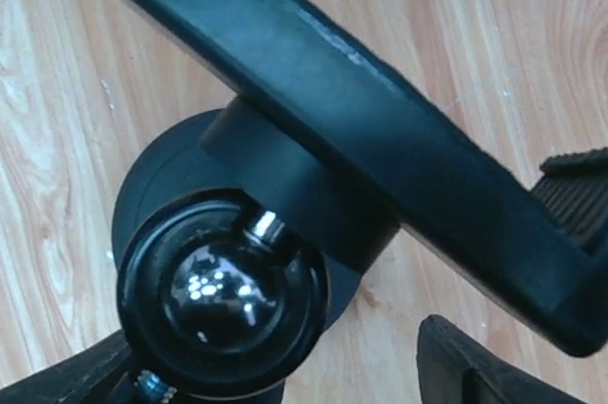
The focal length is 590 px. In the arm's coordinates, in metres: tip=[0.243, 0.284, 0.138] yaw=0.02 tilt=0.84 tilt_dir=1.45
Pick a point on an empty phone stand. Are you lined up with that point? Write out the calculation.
Empty phone stand: pixel (219, 287)
Going straight down, the gripper lands at: (270, 276)
Gap right in the picture ≈ -0.018 m
Gap up in the picture ≈ 0.015 m
Picture right, in the arm's axes = (cos(yaw), sin(yaw)) = (cos(0.02), sin(0.02)) = (1.000, 0.020)
Picture up, in the arm's axes = (-sin(yaw), cos(yaw)) = (-0.020, 1.000)
Move = gap right × picture right + gap up × picture up = -0.018 × (1.000, 0.020) + 0.015 × (-0.020, 1.000) = (-0.018, 0.015) m
Target = tip + move = (0.243, 0.284) + (-0.018, 0.015) = (0.225, 0.299) m
Distance to move = √((-0.018)² + 0.015²) = 0.023 m
Lined up (within 0.02 m)? 0.023 ≥ 0.02, so no
